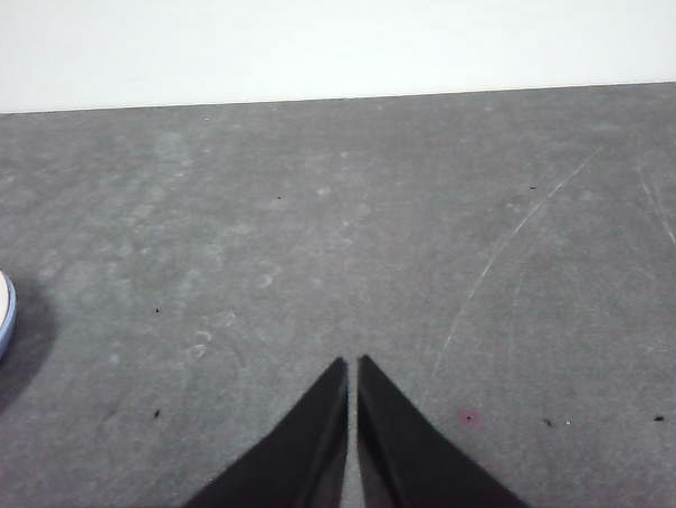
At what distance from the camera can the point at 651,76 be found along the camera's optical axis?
2.195 feet

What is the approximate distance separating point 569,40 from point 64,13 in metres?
0.652

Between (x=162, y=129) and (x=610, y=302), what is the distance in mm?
537

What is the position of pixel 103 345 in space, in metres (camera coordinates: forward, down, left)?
(0.310, 0.055, 0.142)

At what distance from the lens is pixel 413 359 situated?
0.283 m

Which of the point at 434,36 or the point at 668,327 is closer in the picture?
the point at 668,327

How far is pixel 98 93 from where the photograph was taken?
0.711m

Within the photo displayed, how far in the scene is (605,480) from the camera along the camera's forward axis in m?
0.217

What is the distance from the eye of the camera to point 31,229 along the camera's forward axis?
438 millimetres

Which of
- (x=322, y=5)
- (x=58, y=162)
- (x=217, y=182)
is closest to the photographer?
(x=217, y=182)

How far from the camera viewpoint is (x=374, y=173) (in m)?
0.490

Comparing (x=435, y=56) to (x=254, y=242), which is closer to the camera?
(x=254, y=242)

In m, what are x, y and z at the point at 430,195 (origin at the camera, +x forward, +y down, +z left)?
(0.447, -0.052, -0.083)

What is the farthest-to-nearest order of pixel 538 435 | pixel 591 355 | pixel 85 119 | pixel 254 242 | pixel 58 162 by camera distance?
pixel 85 119, pixel 58 162, pixel 254 242, pixel 591 355, pixel 538 435

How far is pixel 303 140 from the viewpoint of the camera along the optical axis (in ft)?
1.891

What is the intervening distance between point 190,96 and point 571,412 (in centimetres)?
63.4

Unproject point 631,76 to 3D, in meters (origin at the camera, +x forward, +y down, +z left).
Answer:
(0.670, -0.238, -0.395)

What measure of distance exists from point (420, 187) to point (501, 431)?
26.4 centimetres

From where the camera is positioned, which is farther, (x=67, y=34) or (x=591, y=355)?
(x=67, y=34)

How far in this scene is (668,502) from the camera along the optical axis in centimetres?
20.6

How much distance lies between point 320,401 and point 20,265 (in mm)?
377

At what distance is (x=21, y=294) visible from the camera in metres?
0.359

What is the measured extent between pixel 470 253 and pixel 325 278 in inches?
4.27
